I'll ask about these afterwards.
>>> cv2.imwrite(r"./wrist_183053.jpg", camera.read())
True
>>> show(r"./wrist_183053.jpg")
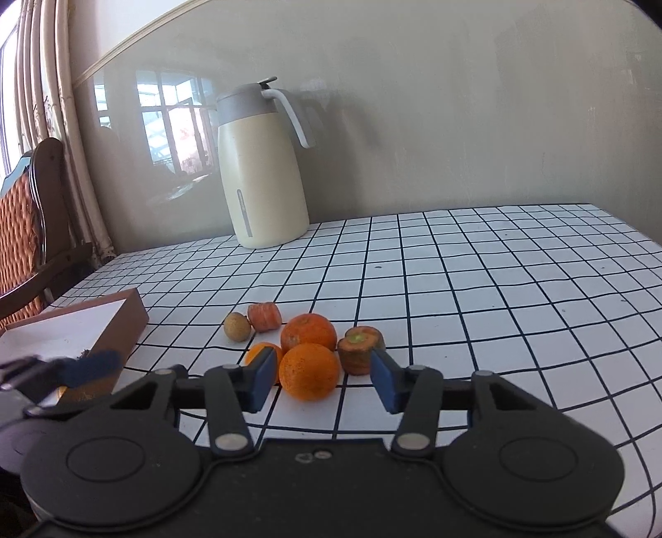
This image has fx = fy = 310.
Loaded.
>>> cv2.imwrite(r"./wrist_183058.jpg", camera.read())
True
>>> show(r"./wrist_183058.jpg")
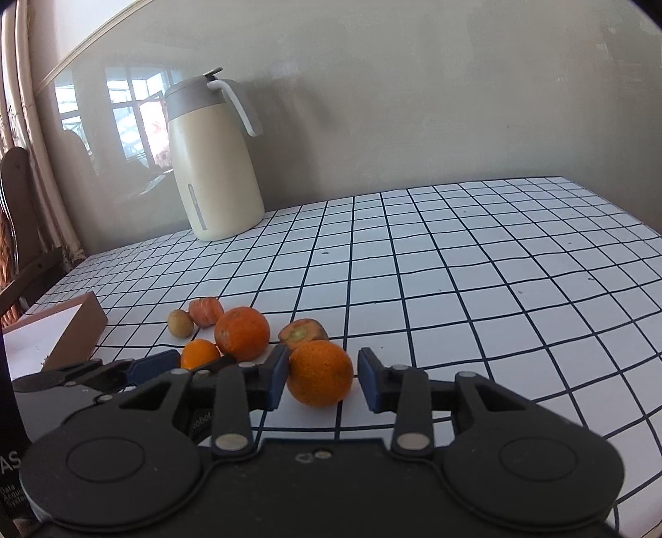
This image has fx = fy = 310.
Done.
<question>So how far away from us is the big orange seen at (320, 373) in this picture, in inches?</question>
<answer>5 inches.</answer>
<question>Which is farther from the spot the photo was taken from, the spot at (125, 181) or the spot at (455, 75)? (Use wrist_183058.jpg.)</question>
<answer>The spot at (125, 181).</answer>
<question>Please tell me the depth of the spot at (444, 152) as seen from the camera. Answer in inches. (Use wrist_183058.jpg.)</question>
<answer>20 inches.</answer>
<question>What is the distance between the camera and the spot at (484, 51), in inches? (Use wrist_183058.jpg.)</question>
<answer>15 inches.</answer>
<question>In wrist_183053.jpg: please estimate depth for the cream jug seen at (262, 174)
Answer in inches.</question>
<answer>18 inches.</answer>
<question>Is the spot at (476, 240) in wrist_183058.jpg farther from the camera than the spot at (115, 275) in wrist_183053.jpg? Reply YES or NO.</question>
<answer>NO.</answer>
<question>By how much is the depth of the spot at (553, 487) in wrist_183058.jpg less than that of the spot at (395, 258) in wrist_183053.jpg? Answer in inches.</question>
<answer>14 inches.</answer>
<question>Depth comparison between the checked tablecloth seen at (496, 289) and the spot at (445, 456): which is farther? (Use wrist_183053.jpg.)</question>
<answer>The checked tablecloth seen at (496, 289).</answer>
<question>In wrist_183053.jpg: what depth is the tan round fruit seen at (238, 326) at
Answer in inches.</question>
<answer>11 inches.</answer>
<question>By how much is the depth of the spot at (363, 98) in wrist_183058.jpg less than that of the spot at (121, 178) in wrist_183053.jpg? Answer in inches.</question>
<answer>7 inches.</answer>
